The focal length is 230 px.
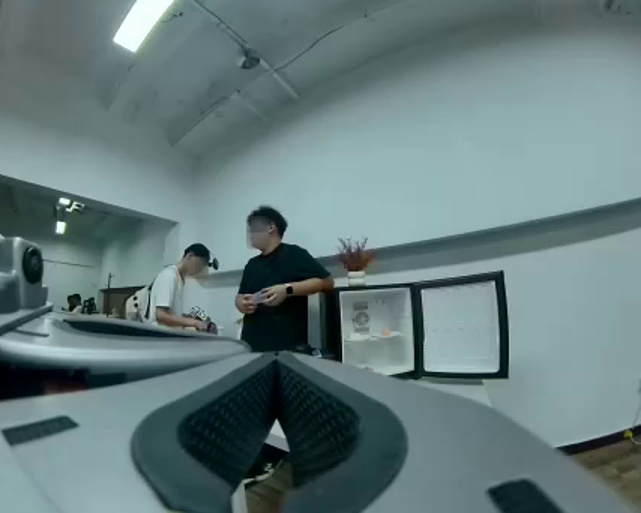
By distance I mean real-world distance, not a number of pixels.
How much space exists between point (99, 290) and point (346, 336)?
5.404 metres

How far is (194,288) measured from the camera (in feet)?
8.113

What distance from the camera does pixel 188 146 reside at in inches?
96.56

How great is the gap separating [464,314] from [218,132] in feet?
9.533

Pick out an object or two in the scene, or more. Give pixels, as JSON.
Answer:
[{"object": "fridge", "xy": [382, 324]}]

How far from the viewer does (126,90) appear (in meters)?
1.491

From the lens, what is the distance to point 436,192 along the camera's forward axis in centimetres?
130.7

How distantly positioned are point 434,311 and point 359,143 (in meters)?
1.246

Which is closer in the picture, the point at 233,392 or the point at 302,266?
the point at 233,392

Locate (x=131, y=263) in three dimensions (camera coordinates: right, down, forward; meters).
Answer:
(-3.194, 0.149, 3.054)

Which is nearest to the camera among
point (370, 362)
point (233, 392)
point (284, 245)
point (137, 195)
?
point (233, 392)

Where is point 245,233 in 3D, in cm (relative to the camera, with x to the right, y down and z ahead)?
(-70.2, -21.8, 203.5)

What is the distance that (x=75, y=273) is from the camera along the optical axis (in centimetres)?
308.1

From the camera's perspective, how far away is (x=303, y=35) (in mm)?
1356

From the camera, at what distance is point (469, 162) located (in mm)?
1222

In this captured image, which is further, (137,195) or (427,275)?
(137,195)

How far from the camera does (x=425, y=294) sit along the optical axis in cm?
107.4

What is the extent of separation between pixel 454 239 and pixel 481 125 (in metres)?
0.748
